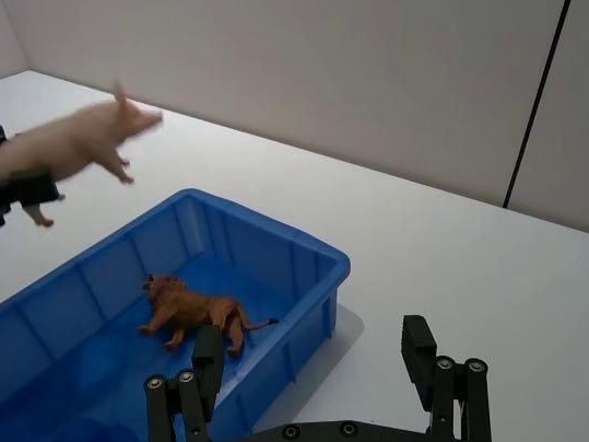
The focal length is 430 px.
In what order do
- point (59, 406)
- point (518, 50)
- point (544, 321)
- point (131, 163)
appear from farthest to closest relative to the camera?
point (131, 163), point (518, 50), point (544, 321), point (59, 406)

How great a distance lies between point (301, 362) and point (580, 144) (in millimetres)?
325

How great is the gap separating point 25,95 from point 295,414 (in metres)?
0.780

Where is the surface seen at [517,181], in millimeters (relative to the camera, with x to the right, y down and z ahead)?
(235, -42, 448)

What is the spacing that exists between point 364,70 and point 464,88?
11.3 cm

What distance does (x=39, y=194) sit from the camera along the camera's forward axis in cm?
24.7

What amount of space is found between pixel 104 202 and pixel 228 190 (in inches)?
5.92

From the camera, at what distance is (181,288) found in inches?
13.94

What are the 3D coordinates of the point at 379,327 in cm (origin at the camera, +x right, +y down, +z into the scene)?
(7.0, 8.8, 35.1)

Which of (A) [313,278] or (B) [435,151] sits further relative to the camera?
(B) [435,151]

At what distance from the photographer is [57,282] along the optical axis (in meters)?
0.315

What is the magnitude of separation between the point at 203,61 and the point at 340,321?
1.435ft

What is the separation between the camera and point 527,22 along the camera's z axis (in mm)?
369

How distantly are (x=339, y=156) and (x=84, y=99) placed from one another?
0.485m

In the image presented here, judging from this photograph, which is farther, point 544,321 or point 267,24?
point 267,24

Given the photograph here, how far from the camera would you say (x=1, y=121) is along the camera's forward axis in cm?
71.0

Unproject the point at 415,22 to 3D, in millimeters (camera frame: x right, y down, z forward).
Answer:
(120, -196, 423)

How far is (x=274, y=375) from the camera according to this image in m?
0.287

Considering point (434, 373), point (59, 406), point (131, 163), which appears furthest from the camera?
point (131, 163)

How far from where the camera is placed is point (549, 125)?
402 mm

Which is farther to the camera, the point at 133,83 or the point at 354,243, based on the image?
the point at 133,83

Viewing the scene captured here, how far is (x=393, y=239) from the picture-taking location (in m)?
0.436

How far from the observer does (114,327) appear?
1.176ft
